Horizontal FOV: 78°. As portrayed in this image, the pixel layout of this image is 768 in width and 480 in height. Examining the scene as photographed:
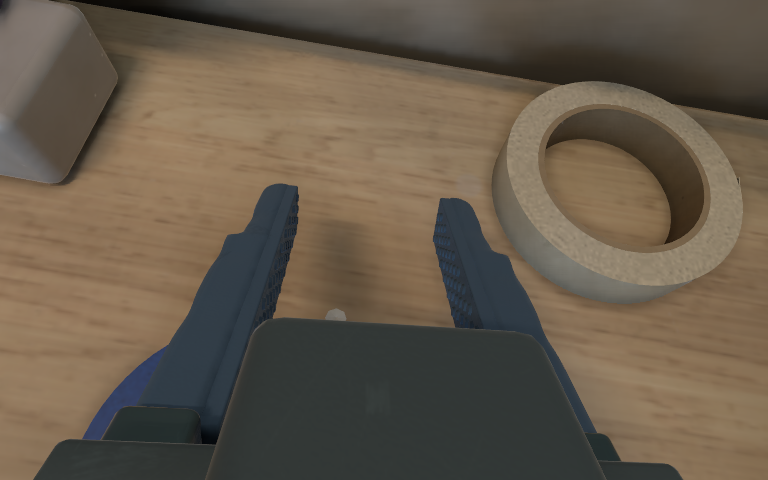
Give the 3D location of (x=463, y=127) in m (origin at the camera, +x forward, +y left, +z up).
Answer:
(0.260, -0.043, 0.061)

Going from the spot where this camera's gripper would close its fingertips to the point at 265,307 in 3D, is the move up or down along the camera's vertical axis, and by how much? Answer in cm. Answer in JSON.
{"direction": "down", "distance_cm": 2.5}

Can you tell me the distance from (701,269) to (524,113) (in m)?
0.105

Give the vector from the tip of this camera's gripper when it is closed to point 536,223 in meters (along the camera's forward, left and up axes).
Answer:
(0.041, -0.072, -0.002)

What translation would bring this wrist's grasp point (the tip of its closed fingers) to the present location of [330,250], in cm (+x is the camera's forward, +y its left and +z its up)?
(5.5, 1.9, -1.4)

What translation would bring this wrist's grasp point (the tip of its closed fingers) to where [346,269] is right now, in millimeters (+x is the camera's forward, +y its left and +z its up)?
(51, 11, -23)

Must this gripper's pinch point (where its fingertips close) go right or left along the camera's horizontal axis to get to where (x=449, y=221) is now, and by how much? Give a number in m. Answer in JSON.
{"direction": "right", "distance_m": 0.026}

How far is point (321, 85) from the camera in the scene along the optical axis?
0.264 meters

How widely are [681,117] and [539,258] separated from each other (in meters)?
0.109

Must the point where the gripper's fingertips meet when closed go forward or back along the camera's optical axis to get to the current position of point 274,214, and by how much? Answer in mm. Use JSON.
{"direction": "back", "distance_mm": 28}

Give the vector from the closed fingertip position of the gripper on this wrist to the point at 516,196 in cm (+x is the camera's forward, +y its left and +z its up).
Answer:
(4.6, -6.5, 1.0)

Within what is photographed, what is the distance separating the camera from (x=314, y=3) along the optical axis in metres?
0.271

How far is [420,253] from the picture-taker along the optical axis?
8.89 inches

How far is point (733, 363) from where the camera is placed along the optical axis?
215 mm

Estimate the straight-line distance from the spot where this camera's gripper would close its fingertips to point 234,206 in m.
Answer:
0.089

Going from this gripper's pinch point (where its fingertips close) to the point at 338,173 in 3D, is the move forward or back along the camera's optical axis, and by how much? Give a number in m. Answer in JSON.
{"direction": "forward", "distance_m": 0.073}

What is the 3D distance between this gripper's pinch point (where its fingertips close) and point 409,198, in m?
0.073

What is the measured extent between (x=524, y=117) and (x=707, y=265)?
0.104m

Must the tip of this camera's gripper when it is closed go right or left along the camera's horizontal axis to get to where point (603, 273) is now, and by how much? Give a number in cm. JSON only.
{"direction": "right", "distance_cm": 9.8}

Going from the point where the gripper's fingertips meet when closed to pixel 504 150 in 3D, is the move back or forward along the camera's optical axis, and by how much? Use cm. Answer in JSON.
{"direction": "forward", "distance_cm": 6.2}
